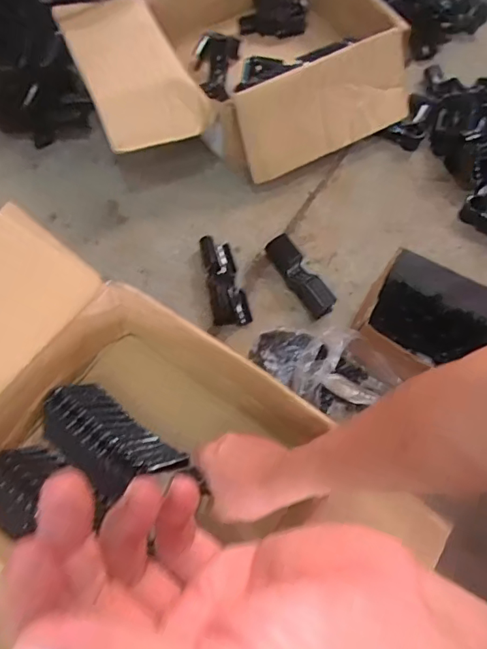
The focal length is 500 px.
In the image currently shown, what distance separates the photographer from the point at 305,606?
0.470 feet

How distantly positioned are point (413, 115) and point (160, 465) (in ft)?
2.304

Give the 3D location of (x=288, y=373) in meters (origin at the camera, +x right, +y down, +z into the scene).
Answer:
(0.057, 0.062, 0.632)

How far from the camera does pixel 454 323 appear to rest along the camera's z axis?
0.694 metres

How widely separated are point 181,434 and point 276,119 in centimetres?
47.6

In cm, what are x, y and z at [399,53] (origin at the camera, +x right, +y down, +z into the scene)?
(25.7, -44.5, 81.9)

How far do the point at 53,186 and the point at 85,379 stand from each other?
34.9 cm

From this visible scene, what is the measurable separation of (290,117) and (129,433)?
510 mm

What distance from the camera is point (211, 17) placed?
1.045 meters

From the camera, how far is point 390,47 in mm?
796

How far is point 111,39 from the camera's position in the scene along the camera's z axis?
0.737 m

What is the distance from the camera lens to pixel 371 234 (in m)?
0.779

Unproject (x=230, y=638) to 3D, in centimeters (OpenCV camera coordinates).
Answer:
(-0.4, 8.6, 13.7)

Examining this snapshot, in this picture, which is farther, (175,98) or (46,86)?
(46,86)

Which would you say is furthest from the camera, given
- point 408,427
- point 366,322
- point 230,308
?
point 230,308

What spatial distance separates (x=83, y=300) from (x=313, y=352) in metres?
0.287

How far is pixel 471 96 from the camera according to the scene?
2.768 ft

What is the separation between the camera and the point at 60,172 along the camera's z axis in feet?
2.659

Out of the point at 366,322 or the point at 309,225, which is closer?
the point at 366,322

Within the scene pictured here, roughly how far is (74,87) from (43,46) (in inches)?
3.20

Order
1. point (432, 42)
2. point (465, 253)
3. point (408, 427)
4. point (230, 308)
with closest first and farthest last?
point (408, 427) < point (230, 308) < point (465, 253) < point (432, 42)

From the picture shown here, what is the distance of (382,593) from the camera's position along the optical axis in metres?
0.158

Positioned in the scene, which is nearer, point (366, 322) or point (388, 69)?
point (366, 322)
